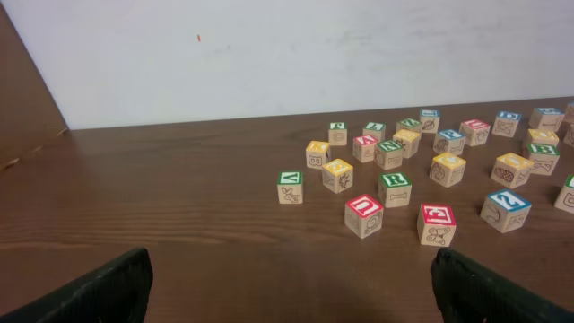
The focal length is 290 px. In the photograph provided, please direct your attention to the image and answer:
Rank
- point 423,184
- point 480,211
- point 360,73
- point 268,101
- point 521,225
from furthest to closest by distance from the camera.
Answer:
point 268,101 > point 360,73 > point 423,184 > point 480,211 > point 521,225

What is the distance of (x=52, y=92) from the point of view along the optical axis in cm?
61.7

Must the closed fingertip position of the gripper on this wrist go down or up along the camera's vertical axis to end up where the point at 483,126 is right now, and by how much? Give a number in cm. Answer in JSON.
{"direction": "up", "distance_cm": 8.9}

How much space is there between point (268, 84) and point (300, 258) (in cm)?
39.4

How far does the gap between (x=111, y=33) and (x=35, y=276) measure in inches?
17.48

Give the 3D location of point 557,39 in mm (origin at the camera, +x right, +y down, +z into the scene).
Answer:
(492, -225, 531)

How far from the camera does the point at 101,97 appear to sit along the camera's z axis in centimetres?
62.1

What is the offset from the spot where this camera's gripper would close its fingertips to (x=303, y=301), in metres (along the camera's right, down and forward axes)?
(0.014, 0.091, 0.164)

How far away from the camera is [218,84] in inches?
23.50

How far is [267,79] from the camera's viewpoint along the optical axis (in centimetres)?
58.7

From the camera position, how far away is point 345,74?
0.577 metres

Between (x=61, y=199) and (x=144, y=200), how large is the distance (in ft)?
0.449

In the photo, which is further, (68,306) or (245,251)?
(245,251)

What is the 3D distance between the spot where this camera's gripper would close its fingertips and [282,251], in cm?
22.3

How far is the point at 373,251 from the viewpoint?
299mm

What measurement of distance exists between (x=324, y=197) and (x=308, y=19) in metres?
0.339

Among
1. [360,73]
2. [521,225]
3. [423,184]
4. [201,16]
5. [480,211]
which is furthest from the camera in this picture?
[360,73]

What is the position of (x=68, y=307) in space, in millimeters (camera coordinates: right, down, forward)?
(-50, 33, 65)

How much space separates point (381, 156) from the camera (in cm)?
41.6

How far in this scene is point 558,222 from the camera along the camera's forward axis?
309 mm

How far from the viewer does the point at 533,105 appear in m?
0.563

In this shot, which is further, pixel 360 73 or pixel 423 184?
pixel 360 73

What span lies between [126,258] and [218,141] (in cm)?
47.2

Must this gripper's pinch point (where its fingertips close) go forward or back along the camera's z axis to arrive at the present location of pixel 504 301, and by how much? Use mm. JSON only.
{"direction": "back", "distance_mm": 34}

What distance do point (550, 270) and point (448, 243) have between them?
8.4 centimetres

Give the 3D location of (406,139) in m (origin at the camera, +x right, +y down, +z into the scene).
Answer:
(0.173, -0.033, 0.428)

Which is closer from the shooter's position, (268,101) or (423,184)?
(423,184)
